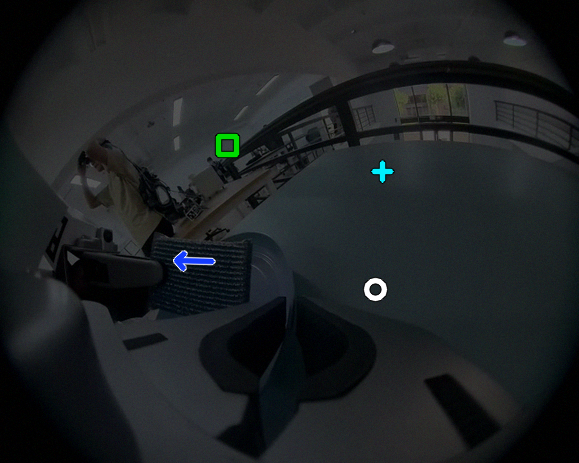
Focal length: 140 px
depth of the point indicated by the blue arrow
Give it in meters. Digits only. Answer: 0.120
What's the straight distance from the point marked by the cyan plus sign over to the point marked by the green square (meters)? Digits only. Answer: 6.348
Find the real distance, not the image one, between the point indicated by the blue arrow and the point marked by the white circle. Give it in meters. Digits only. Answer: 0.203
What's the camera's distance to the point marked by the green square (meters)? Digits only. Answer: 4.801
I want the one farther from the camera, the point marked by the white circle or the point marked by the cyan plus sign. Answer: point marked by the cyan plus sign
